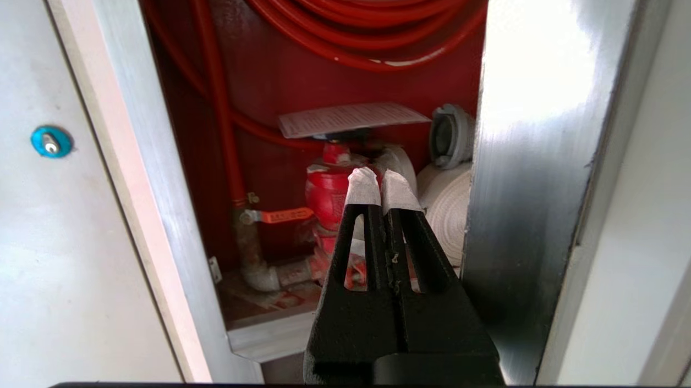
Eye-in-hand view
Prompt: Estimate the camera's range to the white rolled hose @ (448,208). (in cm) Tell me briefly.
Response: The white rolled hose @ (448,208) lies at roughly 59.0 cm from the camera.

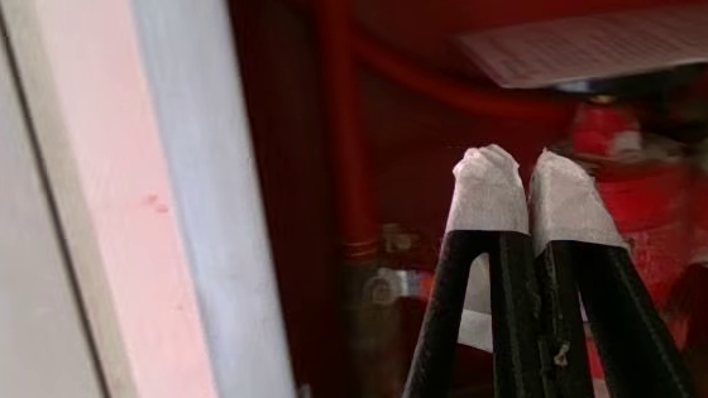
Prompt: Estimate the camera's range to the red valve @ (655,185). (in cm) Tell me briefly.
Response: The red valve @ (655,185) lies at roughly 45.8 cm from the camera.

